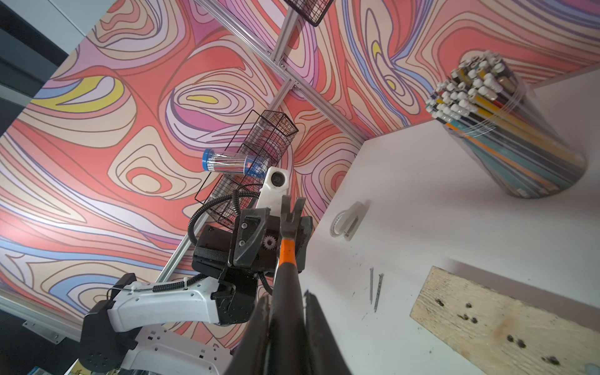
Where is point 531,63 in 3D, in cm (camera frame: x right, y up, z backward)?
(44.0, 21.0, -38.2)

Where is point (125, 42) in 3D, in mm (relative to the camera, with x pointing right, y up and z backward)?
(-499, 410, -636)

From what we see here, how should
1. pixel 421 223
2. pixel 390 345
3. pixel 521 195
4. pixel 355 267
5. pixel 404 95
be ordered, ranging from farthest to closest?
pixel 404 95
pixel 355 267
pixel 421 223
pixel 390 345
pixel 521 195

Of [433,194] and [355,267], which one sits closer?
[433,194]

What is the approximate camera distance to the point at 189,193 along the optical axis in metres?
0.69

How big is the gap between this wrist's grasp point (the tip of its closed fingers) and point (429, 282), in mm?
308

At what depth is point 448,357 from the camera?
27.6 cm

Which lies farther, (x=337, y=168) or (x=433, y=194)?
(x=337, y=168)

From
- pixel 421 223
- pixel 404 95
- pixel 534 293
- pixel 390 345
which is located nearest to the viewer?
pixel 534 293

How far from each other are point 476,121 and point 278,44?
59.9cm

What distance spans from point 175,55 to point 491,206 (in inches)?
34.69

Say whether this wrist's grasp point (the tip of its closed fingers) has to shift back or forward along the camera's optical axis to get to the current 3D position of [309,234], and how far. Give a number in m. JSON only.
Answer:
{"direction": "forward", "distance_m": 0.155}

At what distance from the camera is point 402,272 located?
40.1cm

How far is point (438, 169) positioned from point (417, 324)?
30.0 cm

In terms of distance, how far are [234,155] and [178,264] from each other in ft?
1.24

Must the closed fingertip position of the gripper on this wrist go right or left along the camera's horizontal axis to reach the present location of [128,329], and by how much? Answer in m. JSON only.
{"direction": "left", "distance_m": 0.276}

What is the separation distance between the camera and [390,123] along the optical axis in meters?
0.72

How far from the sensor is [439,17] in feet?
1.34

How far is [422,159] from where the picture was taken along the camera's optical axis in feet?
1.71

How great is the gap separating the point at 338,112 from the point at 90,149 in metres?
0.82

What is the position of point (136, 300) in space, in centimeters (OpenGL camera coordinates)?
(-25.5, -17.6, -35.0)

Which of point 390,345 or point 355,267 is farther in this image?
point 355,267

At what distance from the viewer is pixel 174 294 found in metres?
0.36

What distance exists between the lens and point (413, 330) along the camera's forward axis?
329 mm

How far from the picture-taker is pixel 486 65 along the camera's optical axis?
234mm

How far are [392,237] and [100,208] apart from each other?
0.80m

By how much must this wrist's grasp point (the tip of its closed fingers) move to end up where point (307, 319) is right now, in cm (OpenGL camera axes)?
(0.6, 0.6, 1.8)
